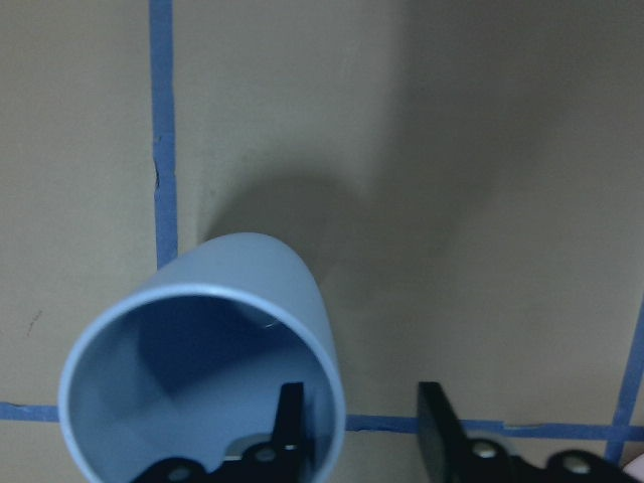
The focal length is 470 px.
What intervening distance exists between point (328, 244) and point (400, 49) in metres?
0.092

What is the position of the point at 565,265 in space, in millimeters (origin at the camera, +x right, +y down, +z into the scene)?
(116, 12, 225)

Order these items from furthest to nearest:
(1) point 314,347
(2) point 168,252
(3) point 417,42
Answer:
(2) point 168,252 → (3) point 417,42 → (1) point 314,347

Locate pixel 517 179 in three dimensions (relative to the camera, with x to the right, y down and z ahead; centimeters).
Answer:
(8.8, -2.8, 21.4)

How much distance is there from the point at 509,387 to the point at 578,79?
6.04 inches

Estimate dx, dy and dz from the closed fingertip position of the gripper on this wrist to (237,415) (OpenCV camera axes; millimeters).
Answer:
(-47, 10, 23)

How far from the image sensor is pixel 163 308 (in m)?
0.193

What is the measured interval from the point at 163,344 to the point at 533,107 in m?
0.188

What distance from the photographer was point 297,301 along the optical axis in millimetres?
151

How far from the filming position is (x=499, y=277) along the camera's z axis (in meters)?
0.227

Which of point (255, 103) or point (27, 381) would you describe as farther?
point (27, 381)

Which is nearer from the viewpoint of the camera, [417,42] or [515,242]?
[417,42]

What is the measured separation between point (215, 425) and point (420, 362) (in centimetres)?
10.9

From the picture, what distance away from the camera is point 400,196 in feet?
0.707

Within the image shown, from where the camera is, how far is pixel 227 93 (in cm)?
20.3

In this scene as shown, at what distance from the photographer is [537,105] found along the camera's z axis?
0.205 metres

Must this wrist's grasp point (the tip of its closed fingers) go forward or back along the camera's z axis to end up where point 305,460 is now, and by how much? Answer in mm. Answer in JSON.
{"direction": "back", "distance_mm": 30}

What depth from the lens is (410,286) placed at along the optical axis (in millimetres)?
228

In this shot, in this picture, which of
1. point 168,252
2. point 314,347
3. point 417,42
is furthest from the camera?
point 168,252

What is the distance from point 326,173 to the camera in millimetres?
213

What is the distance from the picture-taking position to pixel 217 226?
0.717ft

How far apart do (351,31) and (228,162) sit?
0.254 ft

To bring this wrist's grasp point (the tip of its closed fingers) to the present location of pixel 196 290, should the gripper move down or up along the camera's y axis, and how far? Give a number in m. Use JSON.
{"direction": "up", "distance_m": 0.045}

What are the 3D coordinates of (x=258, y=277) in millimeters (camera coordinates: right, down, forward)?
(-22, 12, 149)

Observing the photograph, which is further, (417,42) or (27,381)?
(27,381)

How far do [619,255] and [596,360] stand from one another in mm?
57

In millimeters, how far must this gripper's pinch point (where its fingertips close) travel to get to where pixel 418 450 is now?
114
